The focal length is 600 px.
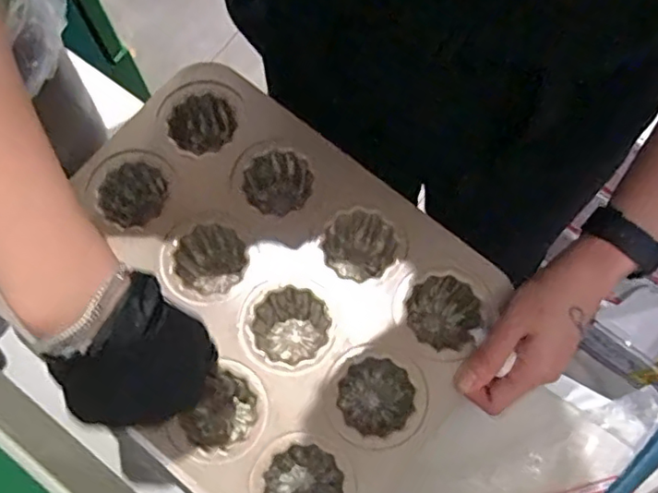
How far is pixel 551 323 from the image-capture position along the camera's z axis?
0.394m

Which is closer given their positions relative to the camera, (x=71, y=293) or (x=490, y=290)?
(x=71, y=293)

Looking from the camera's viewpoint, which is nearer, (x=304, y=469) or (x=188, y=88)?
(x=304, y=469)

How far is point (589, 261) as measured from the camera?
400 mm

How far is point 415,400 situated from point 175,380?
167 millimetres

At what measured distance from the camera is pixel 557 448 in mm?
446

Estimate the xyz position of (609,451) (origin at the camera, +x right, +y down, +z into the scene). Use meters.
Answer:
(0.212, 0.155, 0.445)

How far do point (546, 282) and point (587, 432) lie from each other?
0.134m

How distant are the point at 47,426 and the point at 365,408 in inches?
8.92

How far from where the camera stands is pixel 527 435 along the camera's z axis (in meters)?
0.441

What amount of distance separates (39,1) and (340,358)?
0.292 meters

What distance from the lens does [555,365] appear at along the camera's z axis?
401 mm

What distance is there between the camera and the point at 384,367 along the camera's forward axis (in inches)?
17.86

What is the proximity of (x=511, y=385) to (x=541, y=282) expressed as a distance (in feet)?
0.239

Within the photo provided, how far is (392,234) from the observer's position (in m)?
0.450

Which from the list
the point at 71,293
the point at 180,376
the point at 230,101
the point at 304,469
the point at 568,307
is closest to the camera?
the point at 71,293

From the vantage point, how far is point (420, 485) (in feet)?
1.333

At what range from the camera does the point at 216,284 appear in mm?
482

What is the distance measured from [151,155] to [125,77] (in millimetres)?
658

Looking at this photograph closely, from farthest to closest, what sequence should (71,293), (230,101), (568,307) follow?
(230,101)
(568,307)
(71,293)

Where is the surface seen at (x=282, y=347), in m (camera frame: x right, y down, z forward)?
(-0.036, 0.080, 0.464)

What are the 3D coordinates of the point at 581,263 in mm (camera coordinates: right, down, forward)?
(168, 12, 402)

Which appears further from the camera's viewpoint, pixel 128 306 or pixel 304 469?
pixel 304 469
